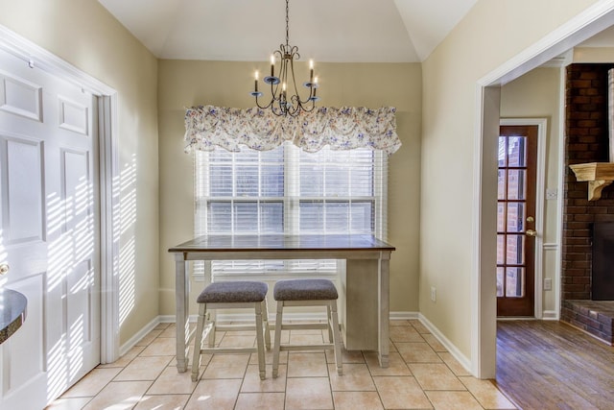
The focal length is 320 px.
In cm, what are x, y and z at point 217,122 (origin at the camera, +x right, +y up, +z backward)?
(-85, 78, -305)

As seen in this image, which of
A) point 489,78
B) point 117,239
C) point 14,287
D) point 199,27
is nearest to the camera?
point 14,287

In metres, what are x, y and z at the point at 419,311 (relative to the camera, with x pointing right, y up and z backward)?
(1.17, -1.10, -3.32)

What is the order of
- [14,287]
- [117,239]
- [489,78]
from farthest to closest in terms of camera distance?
[117,239]
[489,78]
[14,287]

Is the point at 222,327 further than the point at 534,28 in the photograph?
Yes

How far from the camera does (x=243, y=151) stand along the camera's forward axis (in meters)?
3.23

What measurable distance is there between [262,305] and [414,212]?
181 centimetres

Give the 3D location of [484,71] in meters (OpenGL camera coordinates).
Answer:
(1.18, 0.89, -2.14)

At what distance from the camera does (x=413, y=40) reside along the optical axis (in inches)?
120

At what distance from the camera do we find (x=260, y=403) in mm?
1961

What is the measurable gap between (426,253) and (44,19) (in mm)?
3325

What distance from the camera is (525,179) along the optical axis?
10.9ft

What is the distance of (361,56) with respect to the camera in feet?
10.4

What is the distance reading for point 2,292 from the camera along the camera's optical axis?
106 cm

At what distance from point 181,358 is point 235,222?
1348 mm

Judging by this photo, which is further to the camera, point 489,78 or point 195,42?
point 195,42

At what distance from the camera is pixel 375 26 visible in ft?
9.76

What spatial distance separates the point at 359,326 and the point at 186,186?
2092 mm

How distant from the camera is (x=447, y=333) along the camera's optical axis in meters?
2.68

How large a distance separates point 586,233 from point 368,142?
243 cm

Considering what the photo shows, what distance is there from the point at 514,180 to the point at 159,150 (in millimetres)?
3641

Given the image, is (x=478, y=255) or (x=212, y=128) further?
(x=212, y=128)

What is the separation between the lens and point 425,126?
3168 mm
